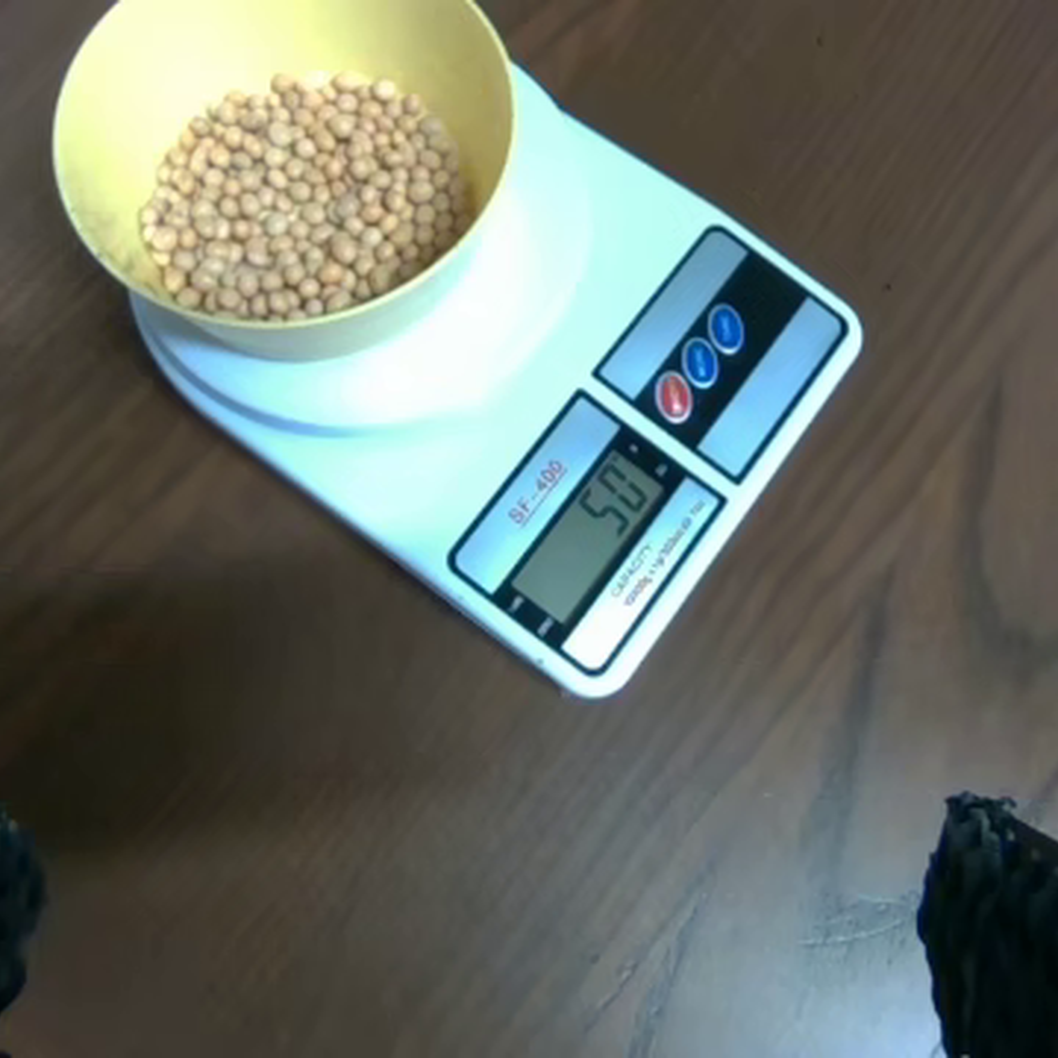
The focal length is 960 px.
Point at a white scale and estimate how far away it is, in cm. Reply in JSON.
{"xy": [551, 442], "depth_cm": 28.2}
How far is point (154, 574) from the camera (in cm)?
29.0
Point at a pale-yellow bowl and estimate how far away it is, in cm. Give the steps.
Position in the image: (171, 54)
Edges: (57, 179), (501, 179)
Span in pixels = 501 - 57 = 444 px
Real span: about 11.4 cm
Depth = focal length * real span / span in pixels = 960 * 11.4 / 444 = 24.6 cm
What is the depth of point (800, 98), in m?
0.344
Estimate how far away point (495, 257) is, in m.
0.282
